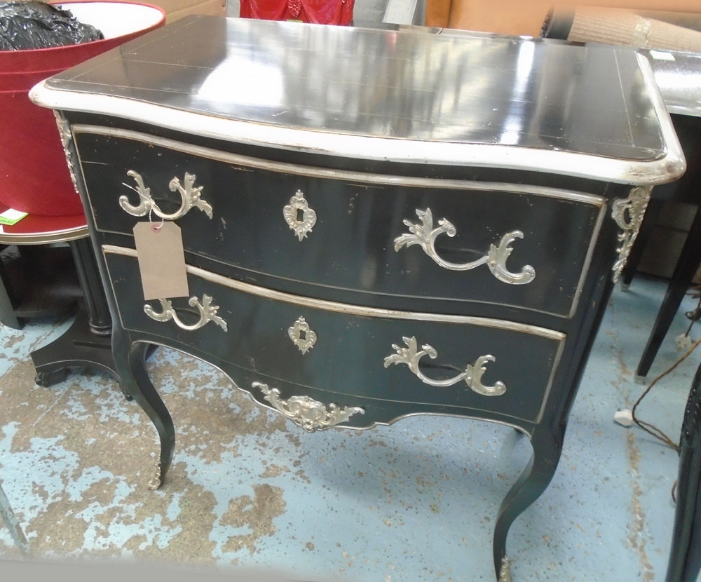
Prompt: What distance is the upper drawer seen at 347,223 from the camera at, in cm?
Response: 111.8 centimetres

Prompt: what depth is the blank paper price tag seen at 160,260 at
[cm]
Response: 126.7 centimetres

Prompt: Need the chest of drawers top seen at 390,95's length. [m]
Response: 0.887 metres

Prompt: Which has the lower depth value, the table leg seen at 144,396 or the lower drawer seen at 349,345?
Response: the lower drawer

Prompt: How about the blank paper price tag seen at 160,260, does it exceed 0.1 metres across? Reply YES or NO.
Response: NO

